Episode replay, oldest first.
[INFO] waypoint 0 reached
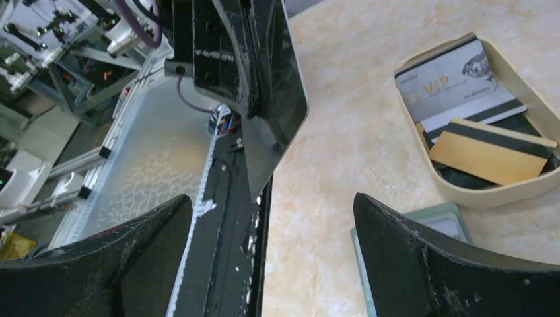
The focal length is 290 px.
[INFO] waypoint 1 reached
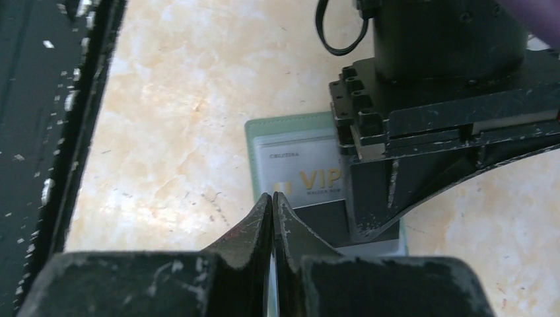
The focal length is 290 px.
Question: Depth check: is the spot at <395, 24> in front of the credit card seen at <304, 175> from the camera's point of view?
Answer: yep

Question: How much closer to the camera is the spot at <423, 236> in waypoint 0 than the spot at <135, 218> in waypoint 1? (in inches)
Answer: 4.2 inches

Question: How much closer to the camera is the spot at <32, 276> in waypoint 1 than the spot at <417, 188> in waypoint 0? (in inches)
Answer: 4.0 inches

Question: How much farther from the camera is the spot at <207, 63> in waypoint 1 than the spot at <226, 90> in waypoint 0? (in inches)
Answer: 1.4 inches

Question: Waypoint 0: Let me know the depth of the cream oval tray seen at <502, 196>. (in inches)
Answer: approx. 8.8 inches

